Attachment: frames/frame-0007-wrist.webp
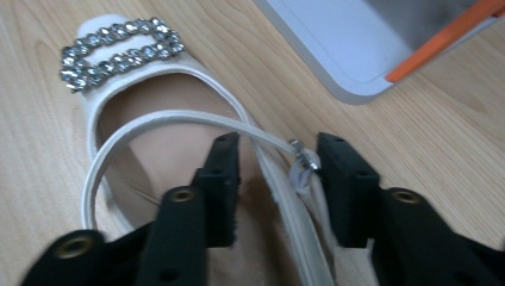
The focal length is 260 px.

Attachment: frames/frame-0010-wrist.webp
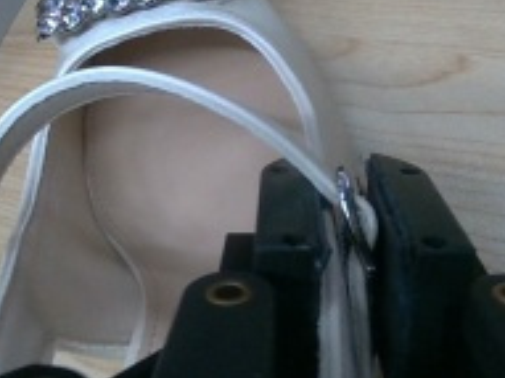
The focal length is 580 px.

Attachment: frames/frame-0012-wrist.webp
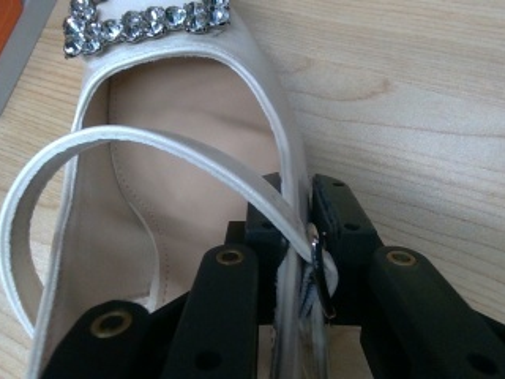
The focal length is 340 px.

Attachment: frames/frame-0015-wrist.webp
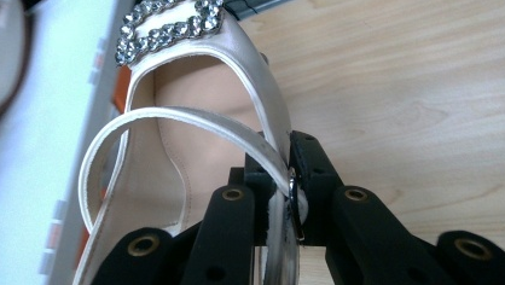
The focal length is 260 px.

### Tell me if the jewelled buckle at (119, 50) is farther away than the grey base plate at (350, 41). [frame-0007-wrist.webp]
No.

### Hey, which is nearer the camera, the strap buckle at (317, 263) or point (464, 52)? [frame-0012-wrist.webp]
The strap buckle at (317, 263).

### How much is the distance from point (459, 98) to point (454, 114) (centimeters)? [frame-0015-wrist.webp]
1.4 centimeters.

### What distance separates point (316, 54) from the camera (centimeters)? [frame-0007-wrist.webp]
16.9 centimeters.

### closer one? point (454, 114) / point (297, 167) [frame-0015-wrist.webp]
Point (297, 167).

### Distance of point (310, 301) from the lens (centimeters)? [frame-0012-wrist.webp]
8.3 centimeters.

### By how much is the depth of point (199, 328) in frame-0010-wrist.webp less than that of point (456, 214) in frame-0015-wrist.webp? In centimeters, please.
12.9 centimeters.

